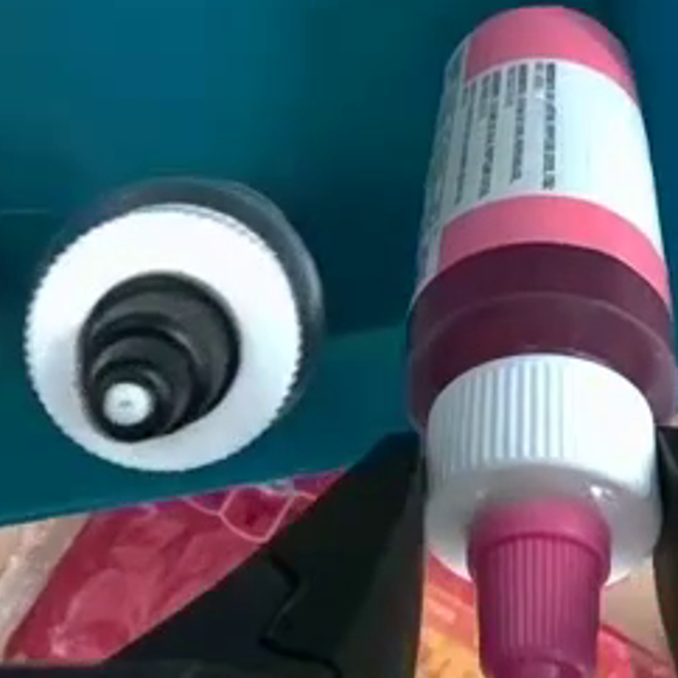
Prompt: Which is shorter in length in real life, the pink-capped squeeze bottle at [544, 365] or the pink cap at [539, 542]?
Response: the pink cap

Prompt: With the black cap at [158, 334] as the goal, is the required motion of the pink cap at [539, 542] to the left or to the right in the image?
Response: left

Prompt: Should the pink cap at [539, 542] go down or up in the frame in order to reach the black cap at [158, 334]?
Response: up

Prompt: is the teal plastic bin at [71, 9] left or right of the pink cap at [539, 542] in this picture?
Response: left

